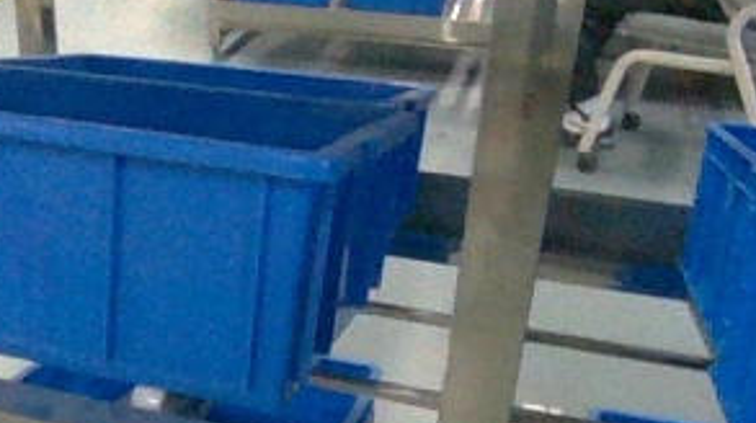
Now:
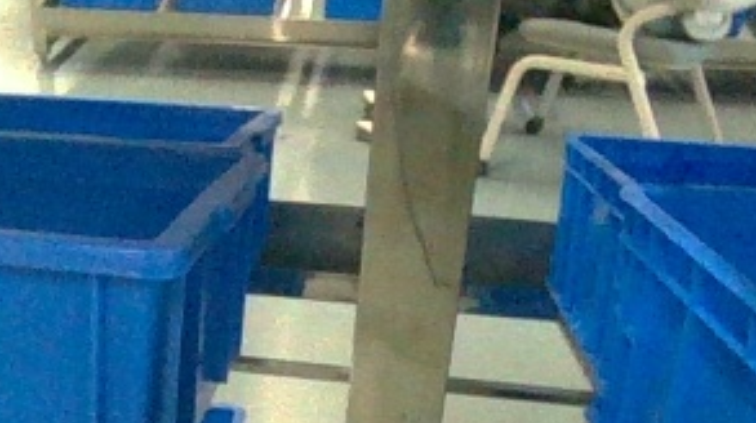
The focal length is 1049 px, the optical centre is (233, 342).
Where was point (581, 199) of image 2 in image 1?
[716, 185]
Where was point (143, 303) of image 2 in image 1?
[300, 200]
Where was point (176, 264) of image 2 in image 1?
[330, 170]
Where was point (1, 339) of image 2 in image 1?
[184, 226]
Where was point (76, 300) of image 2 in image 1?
[247, 196]
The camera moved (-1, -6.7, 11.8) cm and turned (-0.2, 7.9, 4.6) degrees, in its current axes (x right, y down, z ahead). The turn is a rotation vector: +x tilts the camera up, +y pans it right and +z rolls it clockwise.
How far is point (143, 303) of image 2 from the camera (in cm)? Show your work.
In image 1: (300, 200)
Lens distortion: small
Corrected for the turn = (300, 200) rotated by (0.2, -7.9, -4.6) degrees = (143, 197)
Parallax in y = 197 - 303 = -106 px
Pixels from centre = 197 - 342 = -145 px
Depth = (focal length * move down - pixels from centre * move ahead) / parallax = (1049 * (-6.7) - (-145) * 11.8) / (-106) = (-7028.3 - (-1711)) / (-106) = -5317.3 / (-106) = 50.2 cm
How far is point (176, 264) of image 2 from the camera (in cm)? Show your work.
In image 1: (330, 170)
Lens distortion: small
Corrected for the turn = (330, 170) rotated by (0.2, -7.9, -4.6) degrees = (171, 165)
Parallax in y = 165 - 264 = -99 px
Pixels from centre = 165 - 342 = -177 px
Depth = (focal length * move down - pixels from centre * move ahead) / parallax = (1049 * (-6.7) - (-177) * 11.8) / (-99) = (-7028.3 - (-2088.6)) / (-99) = -4939.7 / (-99) = 49.9 cm
